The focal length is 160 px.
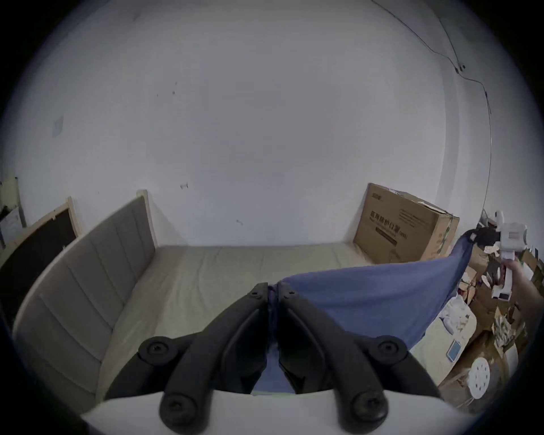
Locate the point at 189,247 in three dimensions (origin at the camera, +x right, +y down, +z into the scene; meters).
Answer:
(-0.543, 0.188, 0.957)

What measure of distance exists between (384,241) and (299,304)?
112.4 cm

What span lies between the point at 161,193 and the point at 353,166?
1245mm

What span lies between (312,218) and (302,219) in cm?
7.8

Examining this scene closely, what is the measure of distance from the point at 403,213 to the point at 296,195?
68.9cm

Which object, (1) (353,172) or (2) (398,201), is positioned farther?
(1) (353,172)

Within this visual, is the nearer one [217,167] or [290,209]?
[217,167]

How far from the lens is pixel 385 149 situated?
3.141 feet

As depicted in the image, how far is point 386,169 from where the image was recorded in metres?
1.028

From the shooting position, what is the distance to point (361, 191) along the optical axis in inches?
42.00

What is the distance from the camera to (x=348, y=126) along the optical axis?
2.794 ft

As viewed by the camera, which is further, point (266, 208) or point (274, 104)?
point (266, 208)

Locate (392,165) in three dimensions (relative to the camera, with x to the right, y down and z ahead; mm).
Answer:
(974, -430, 1020)

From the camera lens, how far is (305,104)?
0.764 m

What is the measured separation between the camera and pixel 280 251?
3.394 ft

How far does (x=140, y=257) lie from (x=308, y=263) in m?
0.974

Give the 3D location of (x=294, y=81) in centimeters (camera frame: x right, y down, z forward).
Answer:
(12.8, -77.7, 69.6)

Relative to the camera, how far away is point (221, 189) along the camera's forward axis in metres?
0.884

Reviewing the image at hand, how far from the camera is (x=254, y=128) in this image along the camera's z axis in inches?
30.88

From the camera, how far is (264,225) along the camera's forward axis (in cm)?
102.3

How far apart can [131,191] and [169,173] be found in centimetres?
31.7
